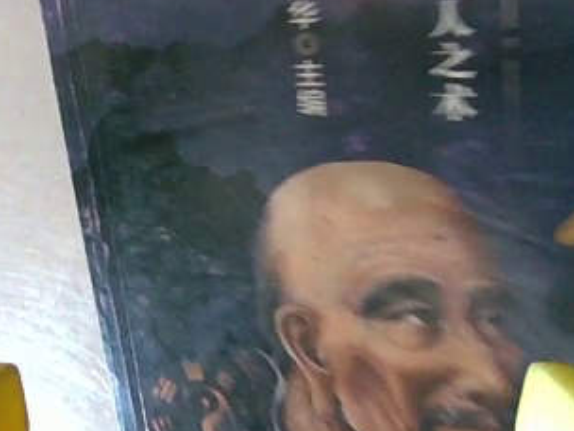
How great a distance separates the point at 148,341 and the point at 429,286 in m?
0.058

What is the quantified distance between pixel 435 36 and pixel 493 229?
0.028 metres

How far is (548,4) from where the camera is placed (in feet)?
0.290

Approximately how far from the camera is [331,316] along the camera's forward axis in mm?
121

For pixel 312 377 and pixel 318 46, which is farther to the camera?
pixel 312 377

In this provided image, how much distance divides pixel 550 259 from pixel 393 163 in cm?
2.5

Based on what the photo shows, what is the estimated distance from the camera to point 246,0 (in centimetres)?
10.5

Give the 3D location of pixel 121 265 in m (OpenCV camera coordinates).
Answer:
(-0.031, 0.009, 0.138)

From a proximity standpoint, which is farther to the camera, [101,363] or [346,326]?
[101,363]

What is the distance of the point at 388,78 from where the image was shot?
0.332 ft

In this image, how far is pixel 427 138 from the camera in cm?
10.2

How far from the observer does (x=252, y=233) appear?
4.80 inches

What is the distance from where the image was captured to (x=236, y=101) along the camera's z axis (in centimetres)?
11.3

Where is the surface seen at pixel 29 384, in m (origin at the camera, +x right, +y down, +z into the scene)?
(-0.063, 0.041, 0.184)

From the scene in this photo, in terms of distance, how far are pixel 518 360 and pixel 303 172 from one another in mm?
41

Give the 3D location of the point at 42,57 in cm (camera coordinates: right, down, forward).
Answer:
(-4.9, -3.1, 14.3)

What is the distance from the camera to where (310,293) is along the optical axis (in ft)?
0.398

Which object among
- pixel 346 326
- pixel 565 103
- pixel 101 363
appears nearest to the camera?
pixel 565 103

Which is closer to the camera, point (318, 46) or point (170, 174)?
point (318, 46)

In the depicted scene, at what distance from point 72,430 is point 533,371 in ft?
0.415

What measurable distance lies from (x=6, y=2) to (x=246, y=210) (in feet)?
0.221

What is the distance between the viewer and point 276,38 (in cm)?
10.6

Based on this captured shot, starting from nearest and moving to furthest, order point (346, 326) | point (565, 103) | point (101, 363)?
point (565, 103) < point (346, 326) < point (101, 363)
